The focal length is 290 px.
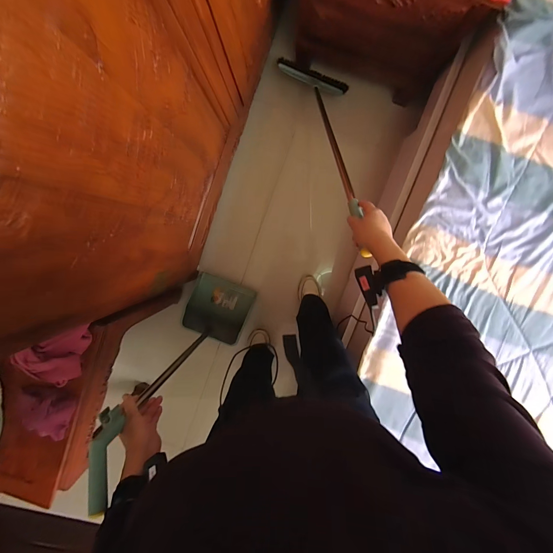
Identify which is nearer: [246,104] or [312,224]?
[246,104]

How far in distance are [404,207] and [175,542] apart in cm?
96.5

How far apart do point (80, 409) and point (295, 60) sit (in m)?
1.336

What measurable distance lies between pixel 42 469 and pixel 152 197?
807mm

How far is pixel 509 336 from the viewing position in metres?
0.798

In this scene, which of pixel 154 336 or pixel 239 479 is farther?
pixel 154 336

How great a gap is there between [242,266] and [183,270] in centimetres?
28.6

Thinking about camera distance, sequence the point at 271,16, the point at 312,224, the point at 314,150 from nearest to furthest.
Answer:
the point at 271,16
the point at 314,150
the point at 312,224

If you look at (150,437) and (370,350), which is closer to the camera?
(150,437)

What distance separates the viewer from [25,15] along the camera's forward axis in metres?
0.299

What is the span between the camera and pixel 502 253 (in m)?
0.771

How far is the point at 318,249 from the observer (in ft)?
6.019

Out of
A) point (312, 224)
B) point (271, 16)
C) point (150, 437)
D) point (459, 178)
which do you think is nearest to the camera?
point (150, 437)

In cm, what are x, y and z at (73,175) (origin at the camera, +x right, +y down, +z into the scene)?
(-29.8, -14.8, 43.0)

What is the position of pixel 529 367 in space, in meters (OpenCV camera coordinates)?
(0.701, 0.251, 0.811)

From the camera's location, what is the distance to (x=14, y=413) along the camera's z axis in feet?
2.474

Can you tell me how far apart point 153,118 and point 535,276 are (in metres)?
0.988

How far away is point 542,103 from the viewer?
72.0 centimetres

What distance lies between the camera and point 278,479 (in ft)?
1.540

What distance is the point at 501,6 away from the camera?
2.125 feet

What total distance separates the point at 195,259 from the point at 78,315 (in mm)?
632

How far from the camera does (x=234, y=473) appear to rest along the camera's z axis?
461mm

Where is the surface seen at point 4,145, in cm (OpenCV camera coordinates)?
(-30.1, -14.5, 32.5)
